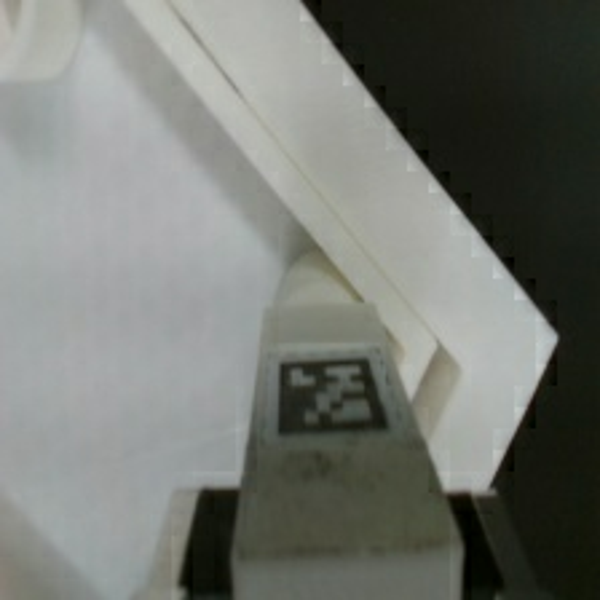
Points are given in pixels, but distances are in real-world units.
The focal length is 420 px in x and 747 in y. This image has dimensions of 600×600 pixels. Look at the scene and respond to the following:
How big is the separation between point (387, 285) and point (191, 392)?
0.253ft

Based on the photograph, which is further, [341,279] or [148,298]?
[148,298]

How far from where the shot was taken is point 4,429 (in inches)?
6.42

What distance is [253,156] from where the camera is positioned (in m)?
0.118

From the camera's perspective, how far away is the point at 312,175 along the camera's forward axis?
11.8cm

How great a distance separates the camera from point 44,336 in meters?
0.157

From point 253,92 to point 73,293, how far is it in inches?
3.34

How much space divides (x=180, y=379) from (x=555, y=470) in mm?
139

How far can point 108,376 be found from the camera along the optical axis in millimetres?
158

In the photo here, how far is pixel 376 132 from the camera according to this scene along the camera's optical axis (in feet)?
0.379

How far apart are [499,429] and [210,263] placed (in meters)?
0.098

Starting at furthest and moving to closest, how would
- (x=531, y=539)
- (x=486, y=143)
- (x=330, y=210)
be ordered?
(x=531, y=539)
(x=486, y=143)
(x=330, y=210)

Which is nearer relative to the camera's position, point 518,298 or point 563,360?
point 518,298

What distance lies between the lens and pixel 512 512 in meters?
0.160

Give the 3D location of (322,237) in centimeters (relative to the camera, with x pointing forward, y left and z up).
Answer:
(12.1, -0.5, 0.9)

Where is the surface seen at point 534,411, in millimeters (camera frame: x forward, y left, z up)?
(154, -83, -24)

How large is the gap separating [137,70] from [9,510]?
11.3 centimetres

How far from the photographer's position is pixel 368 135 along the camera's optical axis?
11.6 centimetres

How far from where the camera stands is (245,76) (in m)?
0.115

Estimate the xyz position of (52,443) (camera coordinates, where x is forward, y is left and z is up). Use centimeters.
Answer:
(16.3, 9.7, -3.2)

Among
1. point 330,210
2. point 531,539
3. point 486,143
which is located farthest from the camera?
point 531,539

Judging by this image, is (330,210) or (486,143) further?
(486,143)

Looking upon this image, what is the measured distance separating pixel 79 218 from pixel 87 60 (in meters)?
0.031
